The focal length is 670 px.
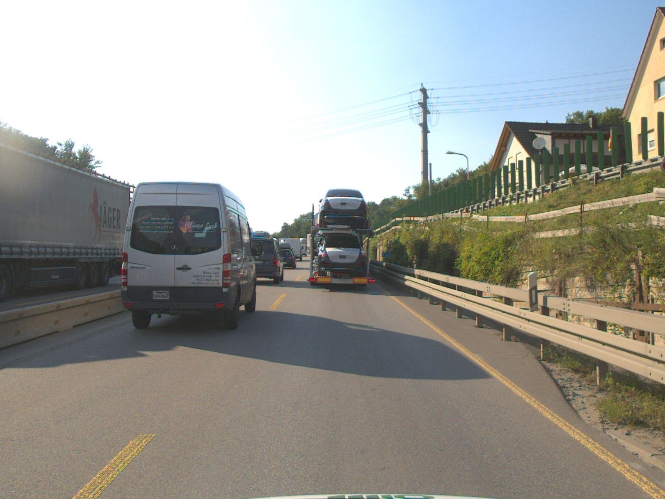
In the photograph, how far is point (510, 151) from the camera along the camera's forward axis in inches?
2355

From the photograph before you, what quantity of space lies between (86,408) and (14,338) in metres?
4.54

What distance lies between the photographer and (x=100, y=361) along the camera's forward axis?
9.19 m

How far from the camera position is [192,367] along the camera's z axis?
8.74 metres

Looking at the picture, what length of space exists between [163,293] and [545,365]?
612cm

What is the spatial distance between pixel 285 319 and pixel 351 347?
13.6 feet

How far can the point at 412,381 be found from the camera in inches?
313

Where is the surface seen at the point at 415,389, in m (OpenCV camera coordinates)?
(0.93, 1.49, 7.48)

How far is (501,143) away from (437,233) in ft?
123

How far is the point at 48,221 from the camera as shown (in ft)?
68.4

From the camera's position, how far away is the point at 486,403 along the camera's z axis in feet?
22.6

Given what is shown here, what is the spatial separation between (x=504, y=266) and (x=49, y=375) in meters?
12.2

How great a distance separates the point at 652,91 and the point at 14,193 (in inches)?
1425

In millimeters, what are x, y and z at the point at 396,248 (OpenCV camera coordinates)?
(3537, -24, 36929)

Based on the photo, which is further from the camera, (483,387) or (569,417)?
(483,387)

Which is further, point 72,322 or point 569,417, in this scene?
point 72,322

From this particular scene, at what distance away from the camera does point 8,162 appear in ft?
59.7

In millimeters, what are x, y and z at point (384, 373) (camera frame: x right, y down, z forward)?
(661, 1494, 8494)

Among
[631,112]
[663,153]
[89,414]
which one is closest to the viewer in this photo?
[89,414]

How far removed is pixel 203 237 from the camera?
442 inches

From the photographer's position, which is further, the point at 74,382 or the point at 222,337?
the point at 222,337

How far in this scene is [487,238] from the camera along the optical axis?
62.4 ft

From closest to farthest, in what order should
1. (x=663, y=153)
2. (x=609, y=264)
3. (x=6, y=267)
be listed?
1. (x=609, y=264)
2. (x=6, y=267)
3. (x=663, y=153)
